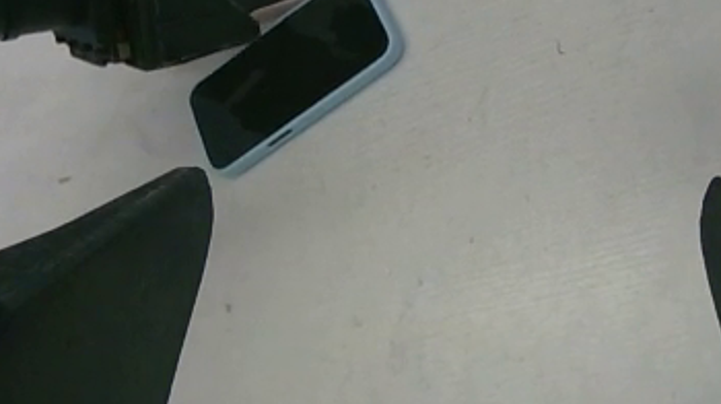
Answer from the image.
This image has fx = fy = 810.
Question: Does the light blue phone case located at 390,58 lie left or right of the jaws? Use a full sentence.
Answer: Horizontally, the light blue phone case located at 390,58 is offset from the gripper to the left.

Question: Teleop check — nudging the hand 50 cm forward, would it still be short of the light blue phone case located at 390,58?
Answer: Nope

